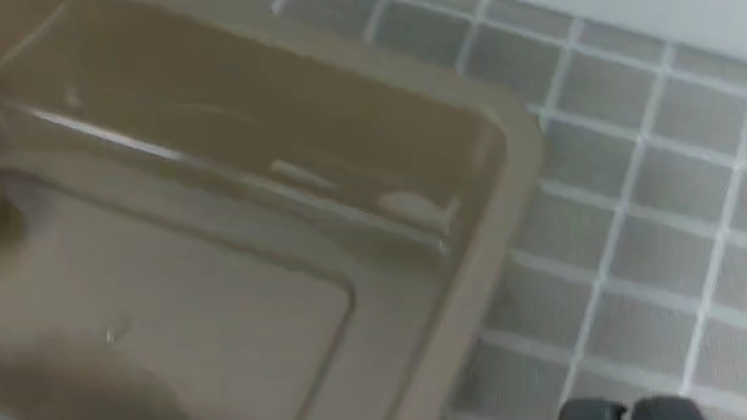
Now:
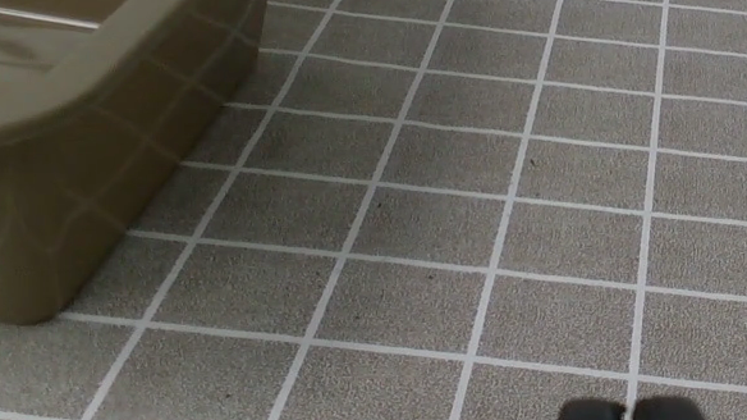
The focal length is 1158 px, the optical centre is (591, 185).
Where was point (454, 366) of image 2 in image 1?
out of view
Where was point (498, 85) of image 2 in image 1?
[667, 310]
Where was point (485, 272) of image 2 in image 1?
out of view
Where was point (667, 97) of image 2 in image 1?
out of view
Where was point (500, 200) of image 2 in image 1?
out of view
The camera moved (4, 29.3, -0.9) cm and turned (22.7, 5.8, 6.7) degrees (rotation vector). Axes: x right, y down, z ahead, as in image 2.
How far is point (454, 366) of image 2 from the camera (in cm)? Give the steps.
In image 1: out of view, so can't triangulate
Depth ≈ 33.9 cm
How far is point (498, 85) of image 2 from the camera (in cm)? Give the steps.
In image 1: (667, 310)
Lens distortion: small
With the camera's turn undone = (667, 310) rotated by (-22.7, -5.8, -6.7) degrees = (596, 817)
Parallax in y = 817 - 85 = 732 px
Pixels from centre = 817 - 185 = 632 px
Depth = (focal length × move down - pixels from centre × move ahead) / parallax = (1158 × 29.3 - 632 × (-0.9)) / 732 = (33929.4 - (-568.8)) / 732 = 34498.2 / 732 = 47.1 cm
